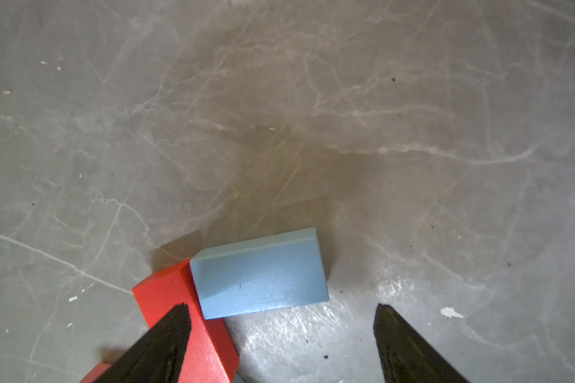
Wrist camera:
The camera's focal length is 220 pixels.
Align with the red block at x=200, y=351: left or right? Left
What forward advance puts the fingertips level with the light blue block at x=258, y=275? About 0.5 in
